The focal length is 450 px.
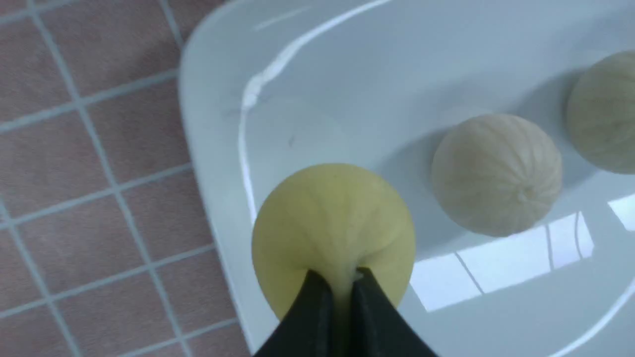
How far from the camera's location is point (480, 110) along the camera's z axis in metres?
0.200

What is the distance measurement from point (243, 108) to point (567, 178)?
0.152 m

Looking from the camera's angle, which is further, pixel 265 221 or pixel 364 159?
pixel 364 159

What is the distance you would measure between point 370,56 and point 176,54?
81 millimetres

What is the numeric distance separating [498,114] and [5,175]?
0.207m

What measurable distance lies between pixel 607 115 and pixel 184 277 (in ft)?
0.628

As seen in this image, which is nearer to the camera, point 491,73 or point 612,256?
point 491,73

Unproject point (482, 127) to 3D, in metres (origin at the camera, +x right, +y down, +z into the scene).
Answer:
(0.064, -0.022, 0.177)

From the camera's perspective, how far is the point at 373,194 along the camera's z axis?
4.43 inches

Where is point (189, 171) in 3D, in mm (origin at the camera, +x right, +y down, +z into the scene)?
(-58, -6, 198)

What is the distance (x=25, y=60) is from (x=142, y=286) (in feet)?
0.353

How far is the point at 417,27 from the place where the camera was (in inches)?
7.45

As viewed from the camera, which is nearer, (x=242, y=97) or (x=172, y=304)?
(x=242, y=97)

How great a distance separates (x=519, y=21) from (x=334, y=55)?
0.082 m

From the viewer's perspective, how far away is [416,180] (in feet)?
0.668

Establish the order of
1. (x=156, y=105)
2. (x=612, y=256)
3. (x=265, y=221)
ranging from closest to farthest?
(x=265, y=221) → (x=156, y=105) → (x=612, y=256)

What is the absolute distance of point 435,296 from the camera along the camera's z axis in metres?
0.217

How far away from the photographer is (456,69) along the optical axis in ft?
0.640

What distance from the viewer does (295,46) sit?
18.3cm

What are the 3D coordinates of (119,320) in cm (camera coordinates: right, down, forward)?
(-9.3, 6.3, 21.0)

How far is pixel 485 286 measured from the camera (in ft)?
0.718

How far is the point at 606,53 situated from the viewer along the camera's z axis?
0.203 meters

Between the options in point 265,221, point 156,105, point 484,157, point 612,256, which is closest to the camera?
point 265,221
